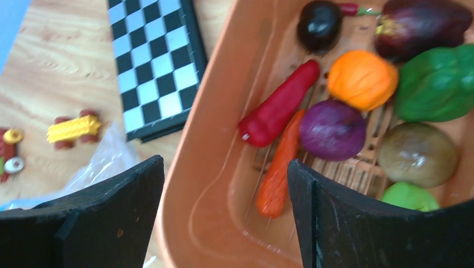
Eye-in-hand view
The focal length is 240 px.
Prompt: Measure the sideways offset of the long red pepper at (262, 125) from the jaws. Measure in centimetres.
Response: right by 3.9 cm

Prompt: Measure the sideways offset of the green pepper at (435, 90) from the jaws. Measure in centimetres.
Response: right by 19.5 cm

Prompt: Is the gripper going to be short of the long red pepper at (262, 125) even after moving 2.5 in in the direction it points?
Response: yes

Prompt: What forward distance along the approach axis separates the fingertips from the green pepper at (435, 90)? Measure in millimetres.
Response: 93 mm

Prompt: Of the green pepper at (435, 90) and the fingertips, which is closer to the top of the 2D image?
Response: the green pepper at (435, 90)

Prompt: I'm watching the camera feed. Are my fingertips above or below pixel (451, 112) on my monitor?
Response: below

